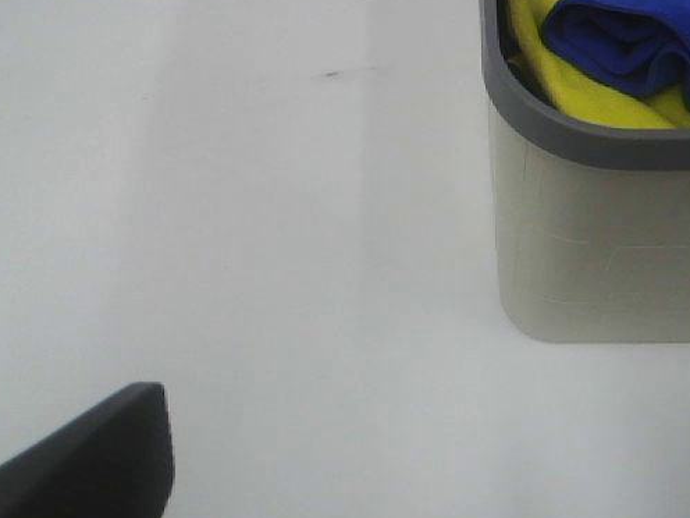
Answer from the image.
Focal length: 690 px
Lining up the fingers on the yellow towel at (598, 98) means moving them 101 mm to the right and 9 mm up.
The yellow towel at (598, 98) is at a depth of 398 mm.
